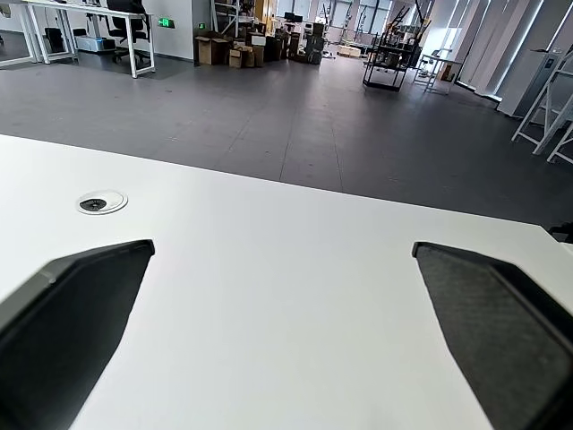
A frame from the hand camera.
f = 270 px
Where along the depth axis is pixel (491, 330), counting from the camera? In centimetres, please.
Close to 6.2 centimetres.
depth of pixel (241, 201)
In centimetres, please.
Maybe 41.1 centimetres.
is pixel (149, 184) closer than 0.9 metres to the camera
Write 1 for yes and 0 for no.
1
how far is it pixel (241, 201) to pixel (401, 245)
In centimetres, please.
My estimate is 24.2 centimetres.
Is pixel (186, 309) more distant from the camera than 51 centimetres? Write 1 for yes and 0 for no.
0
